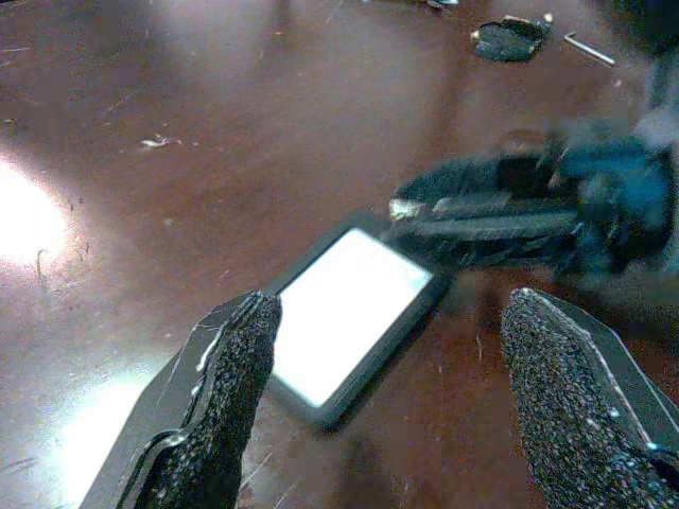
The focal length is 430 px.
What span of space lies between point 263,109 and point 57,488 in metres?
0.242

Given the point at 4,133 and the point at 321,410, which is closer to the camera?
the point at 321,410

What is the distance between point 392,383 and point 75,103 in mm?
287

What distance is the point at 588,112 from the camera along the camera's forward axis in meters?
0.312

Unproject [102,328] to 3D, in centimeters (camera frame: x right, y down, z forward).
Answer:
(-11.0, 3.5, 19.4)

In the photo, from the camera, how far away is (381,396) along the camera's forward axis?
0.591 feet

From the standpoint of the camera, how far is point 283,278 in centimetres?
21.2

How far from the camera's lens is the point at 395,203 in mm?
203

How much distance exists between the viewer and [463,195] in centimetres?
18.5

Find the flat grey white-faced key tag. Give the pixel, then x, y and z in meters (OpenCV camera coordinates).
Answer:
(350,314), at (0.003, 0.029, 0.200)

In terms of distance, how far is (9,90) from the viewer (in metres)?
0.305

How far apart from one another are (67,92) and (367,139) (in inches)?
8.58

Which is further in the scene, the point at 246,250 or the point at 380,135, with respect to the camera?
the point at 380,135

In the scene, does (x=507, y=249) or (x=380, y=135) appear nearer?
(x=507, y=249)

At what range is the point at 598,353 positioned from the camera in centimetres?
7.5

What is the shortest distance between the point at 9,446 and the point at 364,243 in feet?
0.556

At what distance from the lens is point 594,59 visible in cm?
36.2

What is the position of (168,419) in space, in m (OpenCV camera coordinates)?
(-0.027, 0.025, 0.065)
